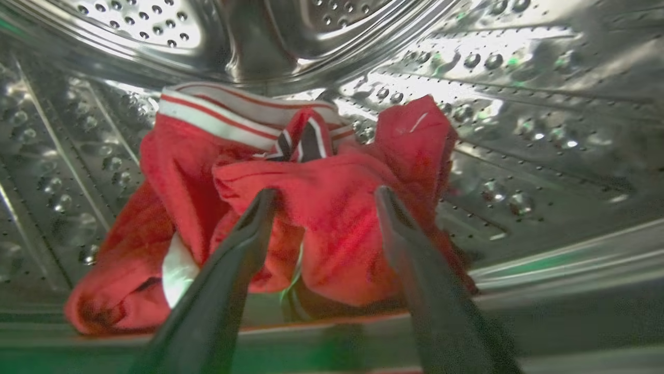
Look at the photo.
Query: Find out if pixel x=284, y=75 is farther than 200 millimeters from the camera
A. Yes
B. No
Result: A
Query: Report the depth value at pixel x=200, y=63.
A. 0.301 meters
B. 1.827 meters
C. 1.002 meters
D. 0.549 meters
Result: A
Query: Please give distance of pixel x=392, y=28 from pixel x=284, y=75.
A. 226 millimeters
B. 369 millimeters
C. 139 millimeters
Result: C
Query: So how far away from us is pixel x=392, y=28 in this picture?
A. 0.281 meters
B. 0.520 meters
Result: A
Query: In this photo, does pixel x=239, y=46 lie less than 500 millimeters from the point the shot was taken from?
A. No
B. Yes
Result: B
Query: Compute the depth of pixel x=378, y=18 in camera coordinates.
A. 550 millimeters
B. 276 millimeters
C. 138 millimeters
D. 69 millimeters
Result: B
